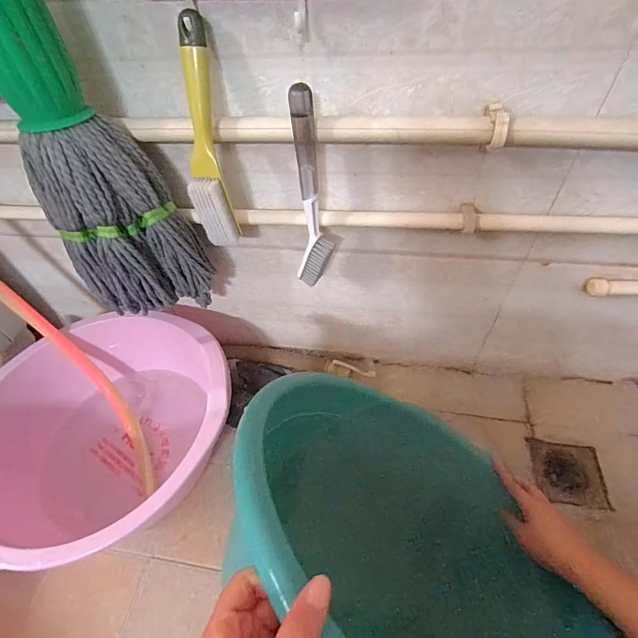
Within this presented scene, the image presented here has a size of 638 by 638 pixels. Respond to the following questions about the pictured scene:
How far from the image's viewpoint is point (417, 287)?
0.585 m

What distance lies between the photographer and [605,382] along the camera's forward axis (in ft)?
2.257

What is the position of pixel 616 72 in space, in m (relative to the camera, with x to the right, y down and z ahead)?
(0.278, -0.230, 0.340)

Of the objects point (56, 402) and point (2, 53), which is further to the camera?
point (56, 402)

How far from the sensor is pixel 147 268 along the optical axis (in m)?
0.469

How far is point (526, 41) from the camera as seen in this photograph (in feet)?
1.086

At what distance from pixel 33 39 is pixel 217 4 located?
0.535 feet

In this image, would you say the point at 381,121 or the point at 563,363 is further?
the point at 563,363

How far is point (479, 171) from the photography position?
426 mm

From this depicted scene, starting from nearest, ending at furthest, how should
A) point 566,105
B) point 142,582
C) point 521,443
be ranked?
point 566,105 → point 142,582 → point 521,443

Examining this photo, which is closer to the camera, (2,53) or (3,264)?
(2,53)

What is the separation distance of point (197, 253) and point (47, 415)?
0.439 m

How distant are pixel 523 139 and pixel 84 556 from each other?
660 millimetres

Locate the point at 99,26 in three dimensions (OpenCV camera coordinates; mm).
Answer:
(-222, -296, 368)

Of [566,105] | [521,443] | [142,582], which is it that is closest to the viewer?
[566,105]

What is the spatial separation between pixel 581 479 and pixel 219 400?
59.8 cm

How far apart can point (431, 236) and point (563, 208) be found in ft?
0.517

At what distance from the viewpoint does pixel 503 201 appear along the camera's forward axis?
1.485ft

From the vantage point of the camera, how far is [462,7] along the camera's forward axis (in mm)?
318

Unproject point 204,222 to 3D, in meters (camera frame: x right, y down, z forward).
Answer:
(-0.139, -0.116, 0.440)

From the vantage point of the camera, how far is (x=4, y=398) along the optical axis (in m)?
0.589

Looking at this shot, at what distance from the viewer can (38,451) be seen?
61.5cm

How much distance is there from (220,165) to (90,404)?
1.804ft
